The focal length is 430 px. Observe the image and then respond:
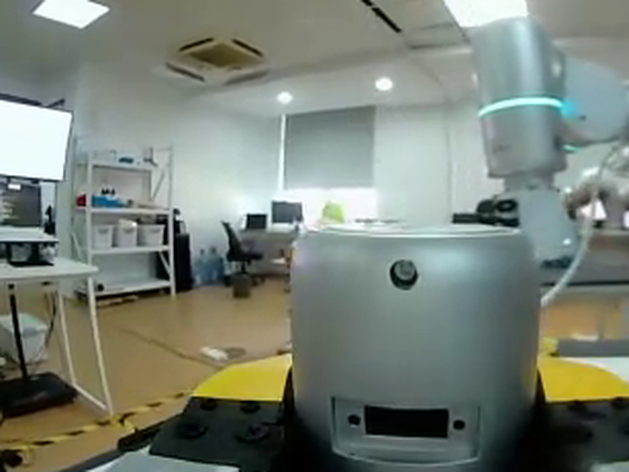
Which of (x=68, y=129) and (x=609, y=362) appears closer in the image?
(x=609, y=362)

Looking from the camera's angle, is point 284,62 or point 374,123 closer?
point 284,62

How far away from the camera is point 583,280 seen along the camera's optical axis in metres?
1.345

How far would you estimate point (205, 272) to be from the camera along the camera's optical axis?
5.823m

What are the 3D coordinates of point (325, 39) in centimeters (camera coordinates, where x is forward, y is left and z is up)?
(381.4, -4.7, 184.0)

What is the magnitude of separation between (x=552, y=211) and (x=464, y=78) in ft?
15.264

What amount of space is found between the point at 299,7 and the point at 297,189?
3.222 m

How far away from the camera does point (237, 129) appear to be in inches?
242.41

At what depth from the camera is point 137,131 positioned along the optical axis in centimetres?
492.7

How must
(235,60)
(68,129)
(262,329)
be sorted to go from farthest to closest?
(235,60), (262,329), (68,129)

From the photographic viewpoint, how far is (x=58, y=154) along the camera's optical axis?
1.944 meters

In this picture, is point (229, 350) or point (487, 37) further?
point (229, 350)

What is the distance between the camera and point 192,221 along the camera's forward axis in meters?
5.681

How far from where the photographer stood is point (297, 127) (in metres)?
6.156

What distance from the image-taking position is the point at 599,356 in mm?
590

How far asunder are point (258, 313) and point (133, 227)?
1649mm

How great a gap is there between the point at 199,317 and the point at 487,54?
12.831 ft

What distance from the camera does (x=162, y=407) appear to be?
6.829 ft

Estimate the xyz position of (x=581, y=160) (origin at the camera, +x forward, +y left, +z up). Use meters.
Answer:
(4.339, -3.111, 0.842)

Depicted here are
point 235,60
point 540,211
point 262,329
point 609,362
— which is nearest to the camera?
point 540,211

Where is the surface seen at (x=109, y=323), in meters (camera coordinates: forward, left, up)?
(3.481, 1.843, -0.807)

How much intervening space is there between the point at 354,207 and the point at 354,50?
226.4 cm

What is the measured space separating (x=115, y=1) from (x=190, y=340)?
2.752 meters
